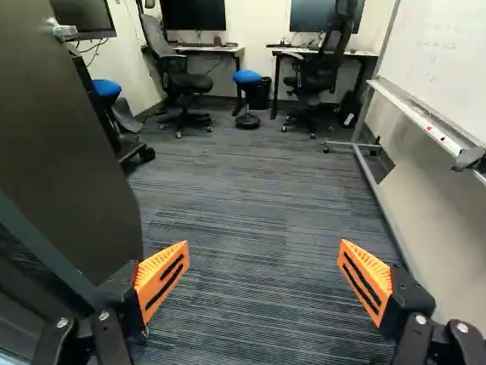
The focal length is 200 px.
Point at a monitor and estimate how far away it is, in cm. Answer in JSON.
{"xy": [185, 12], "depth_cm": 239.0}
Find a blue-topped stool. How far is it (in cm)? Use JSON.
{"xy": [245, 78], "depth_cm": 214.1}
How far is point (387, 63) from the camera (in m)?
1.469
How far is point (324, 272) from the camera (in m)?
1.082
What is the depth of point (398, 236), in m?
1.188
